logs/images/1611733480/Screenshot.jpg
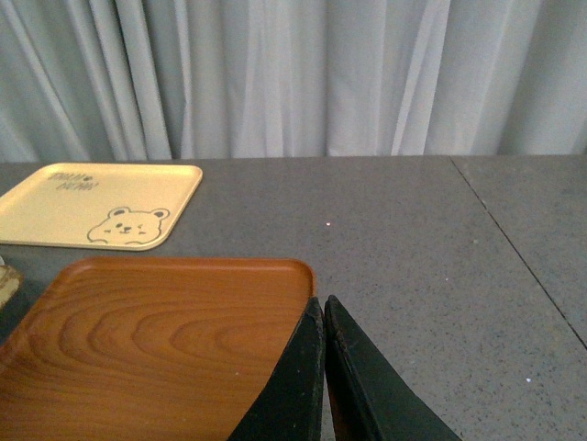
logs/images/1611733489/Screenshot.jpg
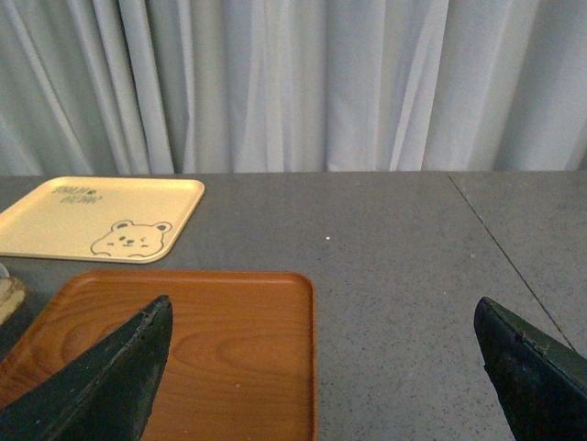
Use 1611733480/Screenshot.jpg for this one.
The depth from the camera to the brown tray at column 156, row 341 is 36.4 cm.
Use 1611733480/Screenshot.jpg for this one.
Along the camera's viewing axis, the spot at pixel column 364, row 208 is 55.2 cm out.
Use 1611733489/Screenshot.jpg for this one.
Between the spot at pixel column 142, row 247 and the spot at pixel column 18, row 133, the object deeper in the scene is the spot at pixel column 18, row 133.
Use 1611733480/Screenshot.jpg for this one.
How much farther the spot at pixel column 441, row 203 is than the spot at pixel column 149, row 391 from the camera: 23.8 cm.
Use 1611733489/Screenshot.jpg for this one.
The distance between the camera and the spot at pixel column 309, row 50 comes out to 60.5 cm.
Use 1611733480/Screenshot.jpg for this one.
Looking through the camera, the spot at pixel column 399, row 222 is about 52.1 cm away.
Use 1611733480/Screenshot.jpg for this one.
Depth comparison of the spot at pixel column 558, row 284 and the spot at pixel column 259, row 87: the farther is the spot at pixel column 259, row 87.
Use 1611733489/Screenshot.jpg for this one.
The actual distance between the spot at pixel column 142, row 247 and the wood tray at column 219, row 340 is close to 21.6 cm.
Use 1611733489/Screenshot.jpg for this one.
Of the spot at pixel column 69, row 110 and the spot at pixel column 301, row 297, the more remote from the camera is the spot at pixel column 69, row 110.
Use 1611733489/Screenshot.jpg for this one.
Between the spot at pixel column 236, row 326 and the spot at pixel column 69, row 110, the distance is 54.4 cm.
